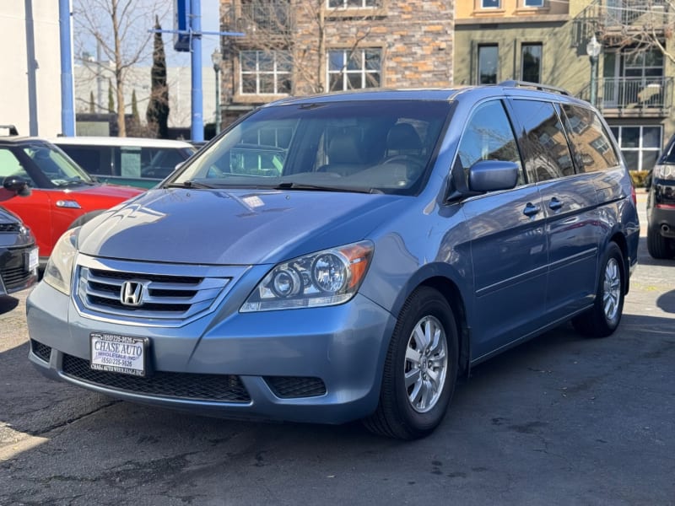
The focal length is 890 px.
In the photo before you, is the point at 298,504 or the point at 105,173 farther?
the point at 105,173

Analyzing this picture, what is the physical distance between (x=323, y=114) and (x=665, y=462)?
2753 millimetres

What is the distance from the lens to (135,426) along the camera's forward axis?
4691mm

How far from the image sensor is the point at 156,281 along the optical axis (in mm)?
3994

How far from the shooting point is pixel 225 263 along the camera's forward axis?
12.8 feet

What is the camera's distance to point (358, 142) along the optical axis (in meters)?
5.09

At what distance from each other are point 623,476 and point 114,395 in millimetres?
2359

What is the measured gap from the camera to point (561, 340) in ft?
22.5

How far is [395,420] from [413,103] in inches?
77.8

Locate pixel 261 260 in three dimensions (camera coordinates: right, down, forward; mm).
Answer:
(-332, 32, 3912)

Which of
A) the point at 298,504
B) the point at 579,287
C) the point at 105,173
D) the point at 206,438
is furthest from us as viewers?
the point at 105,173

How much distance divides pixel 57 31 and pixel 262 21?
13.8 m

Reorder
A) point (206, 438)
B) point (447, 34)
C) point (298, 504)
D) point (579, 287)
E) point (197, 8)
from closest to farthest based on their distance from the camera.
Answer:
point (298, 504)
point (206, 438)
point (579, 287)
point (197, 8)
point (447, 34)

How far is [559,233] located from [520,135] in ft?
2.30

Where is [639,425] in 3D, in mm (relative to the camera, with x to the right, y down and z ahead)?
(1621, 925, 4766)

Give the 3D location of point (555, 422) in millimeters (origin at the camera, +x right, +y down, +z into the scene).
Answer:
(1174, 915, 4785)

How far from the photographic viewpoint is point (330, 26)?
3491 centimetres

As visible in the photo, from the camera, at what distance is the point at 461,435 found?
15.0 feet

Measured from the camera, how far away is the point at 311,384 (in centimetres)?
391

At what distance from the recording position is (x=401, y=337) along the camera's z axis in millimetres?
4105

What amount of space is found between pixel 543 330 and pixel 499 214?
3.58 ft

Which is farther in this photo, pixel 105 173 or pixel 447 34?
pixel 447 34

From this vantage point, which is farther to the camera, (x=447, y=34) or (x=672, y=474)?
(x=447, y=34)
